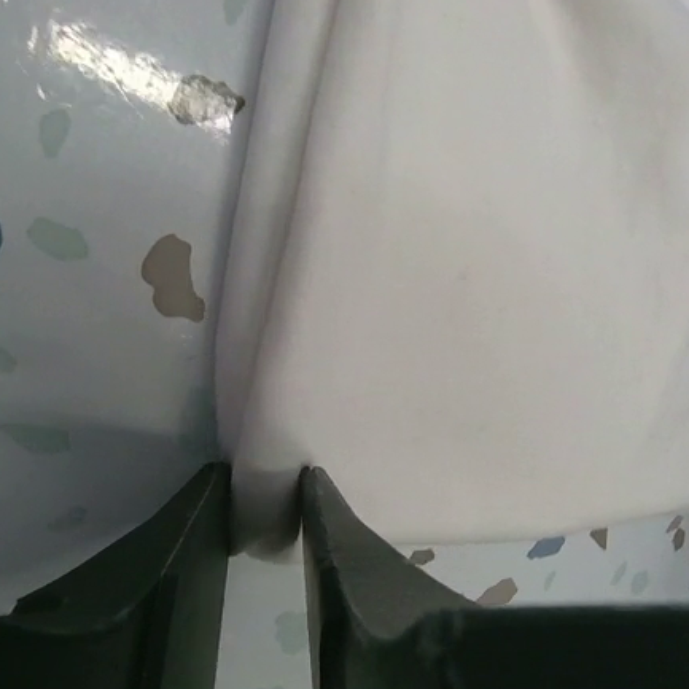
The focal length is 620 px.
<question>Along the approach vector, what's the offset from the TCP to the white folded cloth t-shirt @ (x=495, y=274)? Round it.</question>
<answer>5 cm</answer>
<question>What lateral correction lines the TCP up with the white folded cloth t-shirt @ (x=495, y=274)? Round it.</question>
<answer>right by 6 cm</answer>
